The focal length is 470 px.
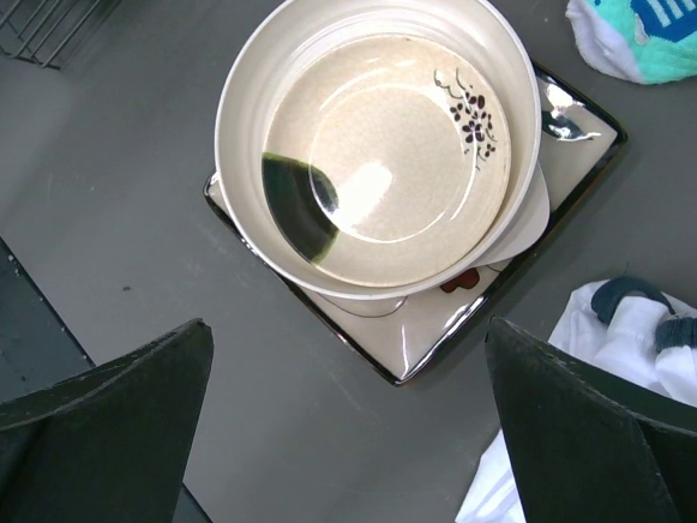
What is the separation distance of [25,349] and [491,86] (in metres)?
0.434

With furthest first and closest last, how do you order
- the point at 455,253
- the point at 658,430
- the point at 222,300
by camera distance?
the point at 222,300 → the point at 455,253 → the point at 658,430

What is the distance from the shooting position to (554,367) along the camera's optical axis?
100 millimetres

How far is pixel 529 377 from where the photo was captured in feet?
0.368

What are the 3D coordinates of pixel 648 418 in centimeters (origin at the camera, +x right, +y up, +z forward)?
(4.8, -2.5, 7.3)

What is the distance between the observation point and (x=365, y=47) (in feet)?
0.945

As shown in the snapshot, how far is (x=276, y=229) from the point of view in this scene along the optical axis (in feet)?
0.987

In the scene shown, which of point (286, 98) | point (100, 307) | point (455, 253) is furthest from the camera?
point (100, 307)

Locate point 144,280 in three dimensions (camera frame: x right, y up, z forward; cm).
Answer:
(-16.7, -1.5, 38.8)

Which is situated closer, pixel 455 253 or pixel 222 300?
pixel 455 253

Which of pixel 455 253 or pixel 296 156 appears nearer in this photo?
pixel 455 253

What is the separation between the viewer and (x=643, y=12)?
254 millimetres

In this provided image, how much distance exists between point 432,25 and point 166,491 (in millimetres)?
276

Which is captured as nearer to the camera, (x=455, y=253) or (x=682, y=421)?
(x=682, y=421)

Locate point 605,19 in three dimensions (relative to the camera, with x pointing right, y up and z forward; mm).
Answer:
(145, 137, 261)

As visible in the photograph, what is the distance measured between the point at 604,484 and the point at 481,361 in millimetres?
227

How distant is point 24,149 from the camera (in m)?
0.446

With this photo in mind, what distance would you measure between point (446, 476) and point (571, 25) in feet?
0.997

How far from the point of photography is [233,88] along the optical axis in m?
0.303

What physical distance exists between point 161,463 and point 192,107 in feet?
1.115

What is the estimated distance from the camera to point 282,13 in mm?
294

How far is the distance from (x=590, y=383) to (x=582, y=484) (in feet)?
0.062

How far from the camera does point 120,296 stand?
0.395m
